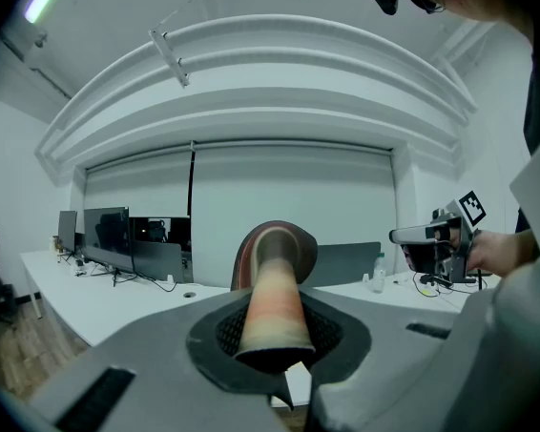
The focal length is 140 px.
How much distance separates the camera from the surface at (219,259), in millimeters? around 1032mm
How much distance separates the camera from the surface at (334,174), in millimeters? around 1054mm
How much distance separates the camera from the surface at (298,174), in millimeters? around 1055mm
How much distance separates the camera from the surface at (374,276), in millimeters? around 637mm
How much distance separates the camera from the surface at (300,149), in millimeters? around 1064mm
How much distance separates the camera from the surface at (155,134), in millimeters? around 863mm
